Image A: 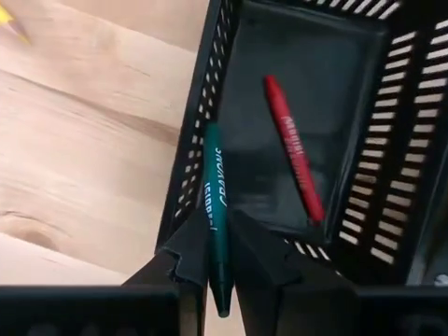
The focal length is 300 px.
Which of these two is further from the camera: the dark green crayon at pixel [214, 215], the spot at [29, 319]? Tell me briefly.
The dark green crayon at pixel [214, 215] sits farther back.
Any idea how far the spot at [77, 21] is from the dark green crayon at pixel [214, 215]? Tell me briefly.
About 14.0 centimeters apart.
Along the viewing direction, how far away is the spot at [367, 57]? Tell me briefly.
About 18.0 centimeters.
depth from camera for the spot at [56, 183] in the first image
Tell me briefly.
About 16.9 centimeters from the camera.
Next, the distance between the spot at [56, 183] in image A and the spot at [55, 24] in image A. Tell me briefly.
The distance is about 9.1 centimeters.
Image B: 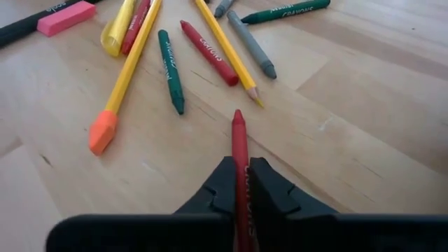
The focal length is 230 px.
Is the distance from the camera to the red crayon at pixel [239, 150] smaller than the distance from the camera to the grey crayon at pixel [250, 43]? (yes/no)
Yes
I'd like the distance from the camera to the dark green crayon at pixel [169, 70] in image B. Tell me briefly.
Depth: 15.1 centimeters.
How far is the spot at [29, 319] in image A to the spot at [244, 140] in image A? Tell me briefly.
roughly 15.3 centimeters
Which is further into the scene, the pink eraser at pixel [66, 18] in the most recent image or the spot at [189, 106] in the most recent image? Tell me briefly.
The pink eraser at pixel [66, 18] in the most recent image sits farther back.
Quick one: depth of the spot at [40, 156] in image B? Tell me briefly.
Approximately 12.2 centimeters.
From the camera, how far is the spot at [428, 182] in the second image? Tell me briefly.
Somewhere near 10.7 centimeters.
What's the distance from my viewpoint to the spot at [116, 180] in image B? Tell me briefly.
It's roughly 11.2 centimeters from the lens.
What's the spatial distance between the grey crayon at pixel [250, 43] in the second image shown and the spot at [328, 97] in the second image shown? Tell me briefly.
Just about 6.9 centimeters.
